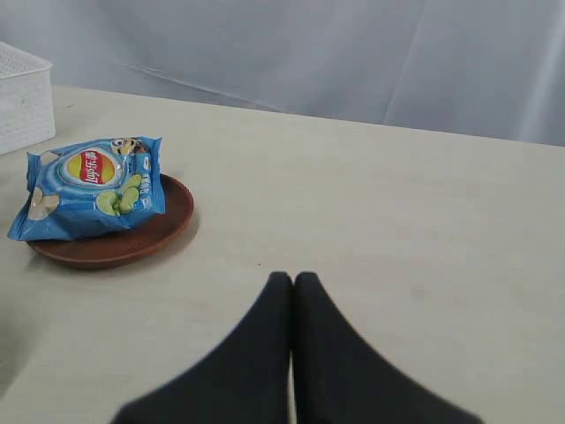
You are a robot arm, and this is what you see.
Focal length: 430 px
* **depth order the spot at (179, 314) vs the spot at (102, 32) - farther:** spot at (102, 32)
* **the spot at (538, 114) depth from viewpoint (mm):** 781
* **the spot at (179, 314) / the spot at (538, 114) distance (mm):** 735
